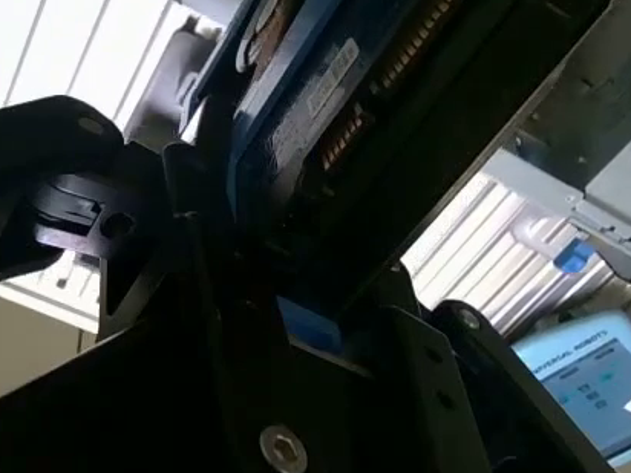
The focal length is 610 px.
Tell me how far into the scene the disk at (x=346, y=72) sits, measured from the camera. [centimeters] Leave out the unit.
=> 10.4
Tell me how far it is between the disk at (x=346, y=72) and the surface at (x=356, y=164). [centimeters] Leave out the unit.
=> 1.6
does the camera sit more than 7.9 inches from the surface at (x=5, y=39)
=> Yes.
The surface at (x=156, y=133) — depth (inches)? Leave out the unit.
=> 17.9
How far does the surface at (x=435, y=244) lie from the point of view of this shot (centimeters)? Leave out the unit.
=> 54.5
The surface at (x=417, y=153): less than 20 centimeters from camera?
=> Yes.
